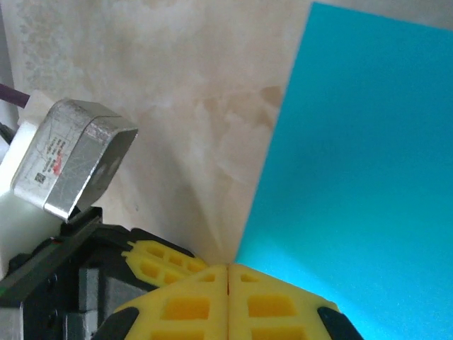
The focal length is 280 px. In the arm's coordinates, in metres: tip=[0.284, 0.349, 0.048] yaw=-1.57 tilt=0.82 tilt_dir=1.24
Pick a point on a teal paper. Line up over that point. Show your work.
Teal paper: pixel (350, 223)
Spot straight below the gripper: (288, 243)
Offset right in the picture ≈ 0.024 m
Offset up in the picture ≈ 0.016 m
Picture right, in the arm's axes = (cos(yaw), sin(yaw)) = (cos(-1.57), sin(-1.57)) = (0.001, -1.000)
Picture up, in the arm's axes = (-sin(yaw), cos(yaw)) = (1.000, 0.001)
Move = offset right · picture right + offset up · picture up = 0.024 · (0.001, -1.000) + 0.016 · (1.000, 0.001) = (0.016, -0.024) m
Target = tip + move = (0.284, 0.349) + (0.016, -0.024) = (0.300, 0.325) m
Distance to move = √(0.016² + (-0.024)²) = 0.029 m
Lined up before moving (within 0.02 m)? 0.029 ≥ 0.02, so no
